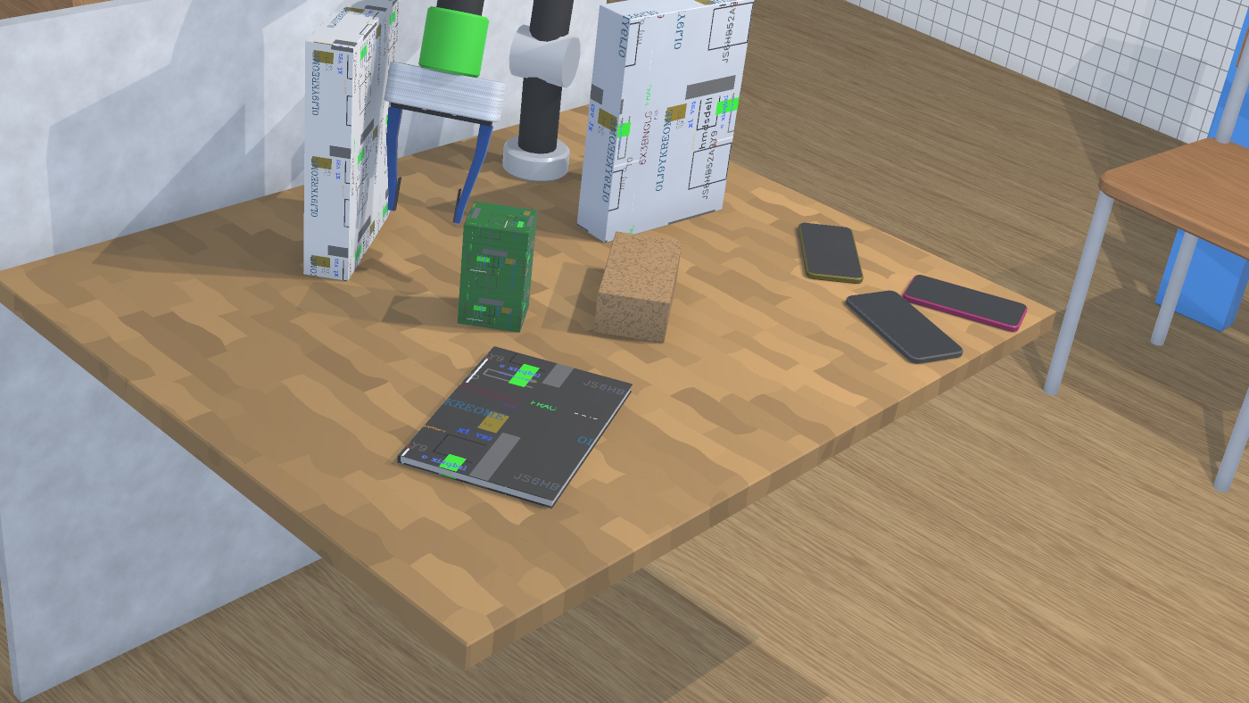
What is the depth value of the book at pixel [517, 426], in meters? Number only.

1.59

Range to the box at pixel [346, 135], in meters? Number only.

1.75

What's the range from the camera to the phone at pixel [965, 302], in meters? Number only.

1.94

